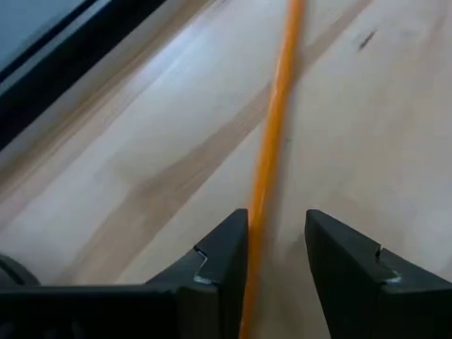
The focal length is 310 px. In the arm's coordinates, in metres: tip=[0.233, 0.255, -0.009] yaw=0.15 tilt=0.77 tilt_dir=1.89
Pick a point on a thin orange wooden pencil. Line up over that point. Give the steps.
Thin orange wooden pencil: at (284, 70)
Where the gripper would land: (283, 227)
Gap right in the picture: about 0.003 m
Gap up in the picture: about 0.069 m
Picture right, in the arm's axes = (cos(yaw), sin(yaw)) = (cos(0.15), sin(0.15)) = (0.989, 0.149)
Picture up, in the arm's axes = (-sin(yaw), cos(yaw)) = (-0.149, 0.989)
Move = gap right * picture right + gap up * picture up = 0.003 * (0.989, 0.149) + 0.069 * (-0.149, 0.989) = (-0.007, 0.069) m
Target = tip + move = (0.233, 0.255) + (-0.007, 0.069) = (0.226, 0.324) m
Length of the move = sqrt((-0.007)^2 + 0.069^2) = 0.069 m
Lined up already (within 0.02 m)? 0.069 >= 0.02, so no
